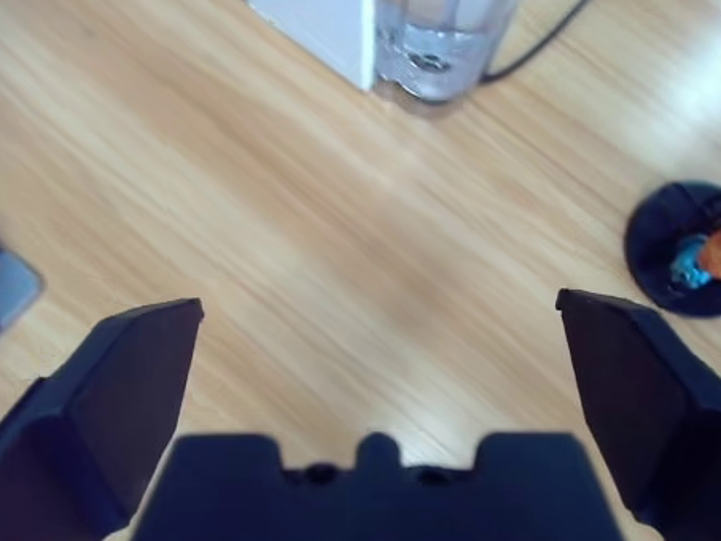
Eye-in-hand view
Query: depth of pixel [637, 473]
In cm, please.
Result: 7.9 cm
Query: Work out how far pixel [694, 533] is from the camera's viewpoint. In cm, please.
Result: 6.9 cm
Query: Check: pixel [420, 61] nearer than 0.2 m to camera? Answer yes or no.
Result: no
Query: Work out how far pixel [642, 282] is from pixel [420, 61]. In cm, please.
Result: 22.9 cm
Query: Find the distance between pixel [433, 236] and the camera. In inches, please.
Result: 14.5 in
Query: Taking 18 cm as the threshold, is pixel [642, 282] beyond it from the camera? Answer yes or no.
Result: yes
